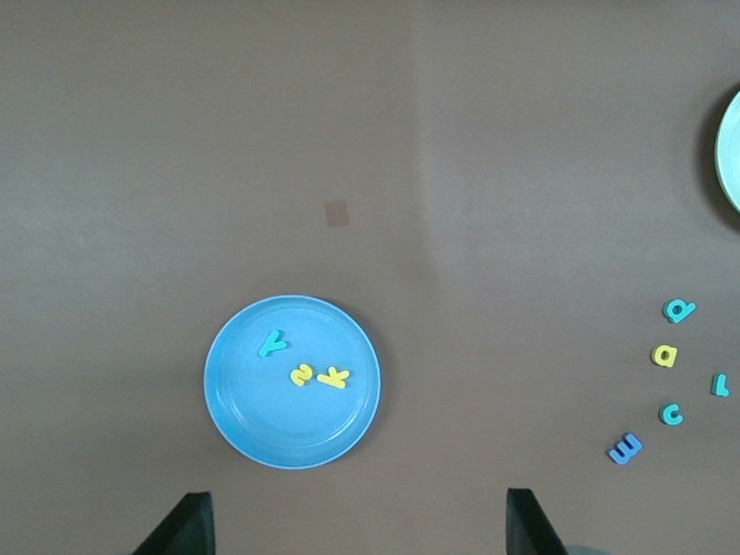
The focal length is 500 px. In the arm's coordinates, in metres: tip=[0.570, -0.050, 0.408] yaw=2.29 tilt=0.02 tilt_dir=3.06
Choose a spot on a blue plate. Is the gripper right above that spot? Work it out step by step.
Blue plate: at (289, 414)
Going straight down, the gripper lands at: (380, 339)
Offset right in the picture ≈ -0.109 m
Offset up in the picture ≈ -0.085 m
Picture right, in the arm's axes = (cos(yaw), sin(yaw)) = (cos(2.29), sin(2.29)) = (-0.659, 0.752)
Picture up, in the arm's axes = (-sin(yaw), cos(yaw)) = (-0.752, -0.659)
Move = offset right × picture right + offset up × picture up = -0.109 × (-0.659, 0.752) + (-0.085) × (-0.752, -0.659) = (0.136, -0.026) m
Goal = tip + move = (0.570, -0.050) + (0.136, -0.026) = (0.706, -0.076) m
Length of the move = √(0.136² + (-0.026)²) = 0.138 m
Lined up (within 0.02 m)? 0.138 ≥ 0.02, so no
